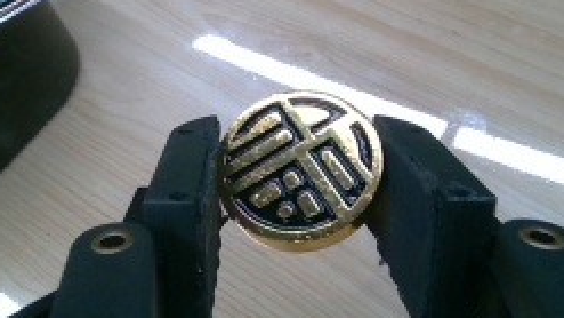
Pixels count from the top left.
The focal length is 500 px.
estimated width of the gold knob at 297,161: 3 cm
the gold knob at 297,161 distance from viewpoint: 9 cm
